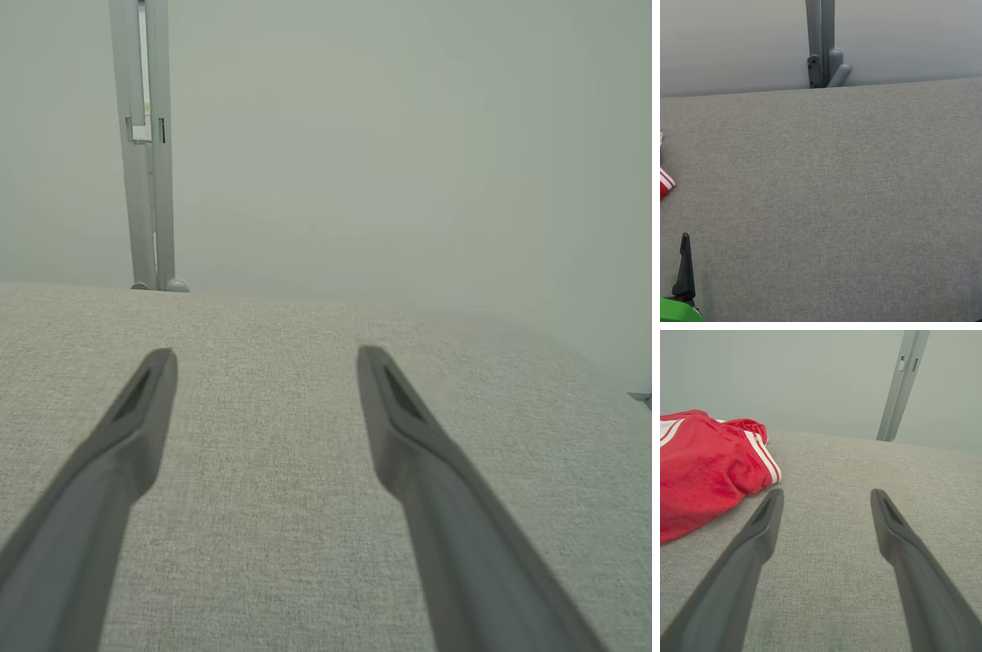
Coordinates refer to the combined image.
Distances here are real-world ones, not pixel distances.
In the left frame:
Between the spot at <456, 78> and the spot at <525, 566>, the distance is 674 millimeters.
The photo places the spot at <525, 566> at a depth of 66 millimeters.
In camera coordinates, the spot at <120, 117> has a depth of 572 millimeters.
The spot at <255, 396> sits 308 millimeters from the camera.
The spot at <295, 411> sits 301 millimeters from the camera.
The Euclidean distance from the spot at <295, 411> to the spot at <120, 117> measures 505 millimeters.
